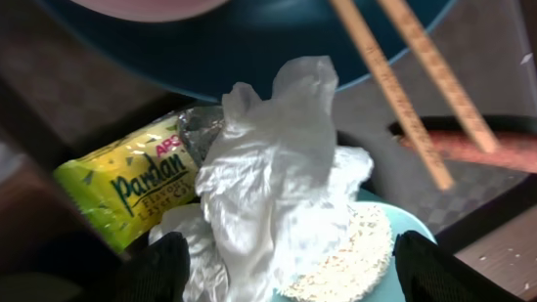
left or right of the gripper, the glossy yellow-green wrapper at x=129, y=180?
I'm going with left.
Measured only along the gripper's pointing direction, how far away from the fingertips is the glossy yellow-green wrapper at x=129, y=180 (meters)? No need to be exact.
Estimated 0.08 meters.
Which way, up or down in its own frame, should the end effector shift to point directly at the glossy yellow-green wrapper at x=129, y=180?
Shift down.
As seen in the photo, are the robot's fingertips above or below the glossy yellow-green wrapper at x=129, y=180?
The robot's fingertips appear below the glossy yellow-green wrapper at x=129, y=180 in the photo.
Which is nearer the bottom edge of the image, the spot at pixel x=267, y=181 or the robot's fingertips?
The robot's fingertips are closer to the bottom edge than the spot at pixel x=267, y=181.
